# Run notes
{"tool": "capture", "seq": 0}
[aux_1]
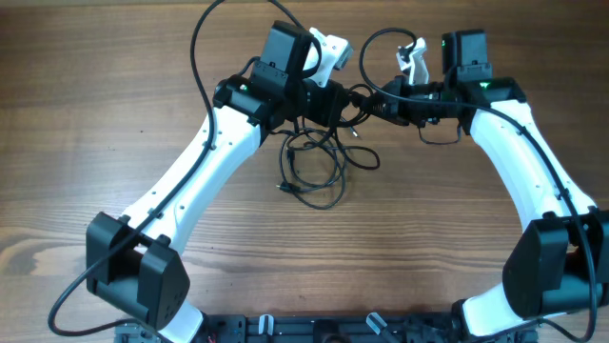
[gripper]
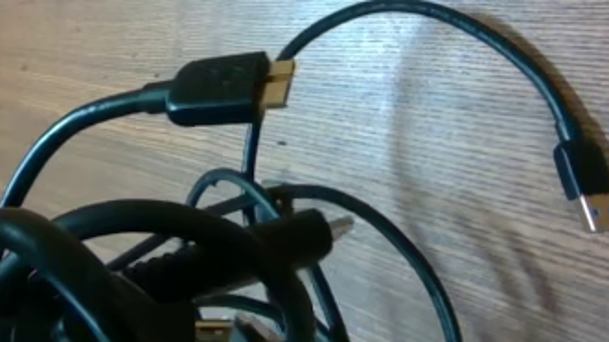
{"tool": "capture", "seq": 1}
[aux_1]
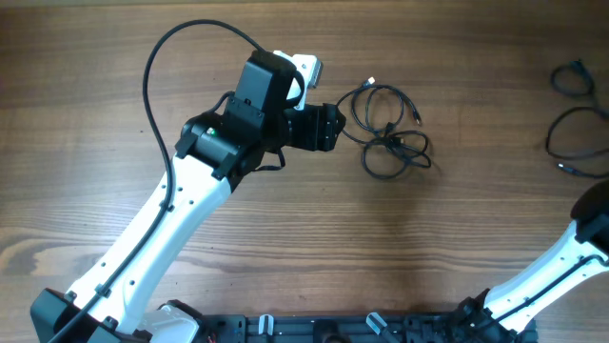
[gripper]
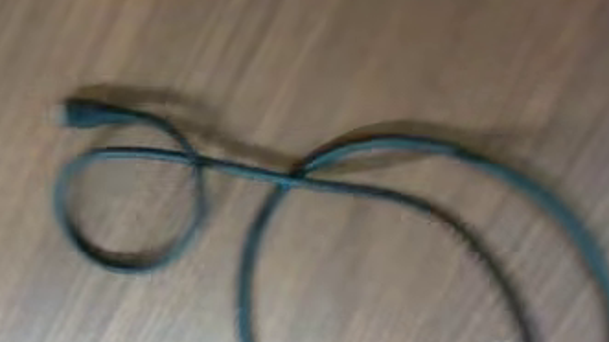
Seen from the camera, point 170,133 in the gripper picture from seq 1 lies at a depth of 298 millimetres.
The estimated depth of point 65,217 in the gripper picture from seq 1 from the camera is 308 millimetres.
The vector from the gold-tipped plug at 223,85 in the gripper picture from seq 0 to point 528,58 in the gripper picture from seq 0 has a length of 151 millimetres.
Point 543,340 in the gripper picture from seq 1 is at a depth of 274 millimetres.
